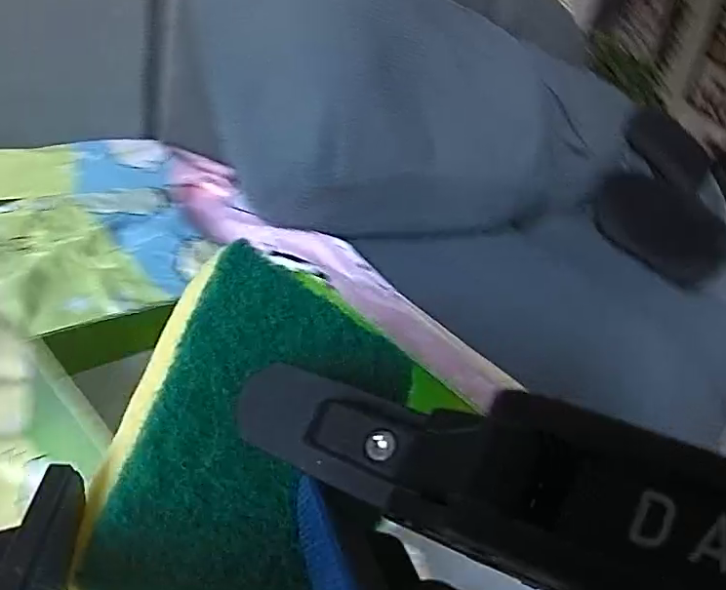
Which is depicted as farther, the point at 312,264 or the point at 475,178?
the point at 475,178

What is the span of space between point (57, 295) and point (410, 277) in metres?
0.386

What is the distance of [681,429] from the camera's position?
655 mm

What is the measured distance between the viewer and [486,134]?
822 mm

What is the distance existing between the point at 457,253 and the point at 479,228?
11.9 cm

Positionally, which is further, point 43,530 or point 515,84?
point 515,84

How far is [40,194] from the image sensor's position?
1.689 feet

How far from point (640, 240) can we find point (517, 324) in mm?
793

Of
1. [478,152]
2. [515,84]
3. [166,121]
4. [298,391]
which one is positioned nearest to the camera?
[298,391]

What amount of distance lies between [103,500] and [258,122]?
526mm

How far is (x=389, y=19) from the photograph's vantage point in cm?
63.3

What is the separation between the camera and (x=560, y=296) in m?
0.830

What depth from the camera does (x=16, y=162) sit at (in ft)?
1.631

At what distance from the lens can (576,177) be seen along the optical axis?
1.283m

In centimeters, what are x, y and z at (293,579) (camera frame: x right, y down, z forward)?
(-1.1, 5.4, 10.4)

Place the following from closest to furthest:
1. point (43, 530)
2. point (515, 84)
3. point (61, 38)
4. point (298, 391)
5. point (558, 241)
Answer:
point (43, 530)
point (298, 391)
point (61, 38)
point (515, 84)
point (558, 241)

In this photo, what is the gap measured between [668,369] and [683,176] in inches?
32.60

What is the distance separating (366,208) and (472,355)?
207 mm

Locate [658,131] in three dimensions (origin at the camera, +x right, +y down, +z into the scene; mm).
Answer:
(818, -434, 1435)

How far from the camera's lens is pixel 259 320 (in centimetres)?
12.2

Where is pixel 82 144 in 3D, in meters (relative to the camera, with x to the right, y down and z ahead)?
(-0.285, -0.163, 0.563)

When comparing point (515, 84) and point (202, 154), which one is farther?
point (515, 84)

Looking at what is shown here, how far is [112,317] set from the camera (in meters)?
0.282
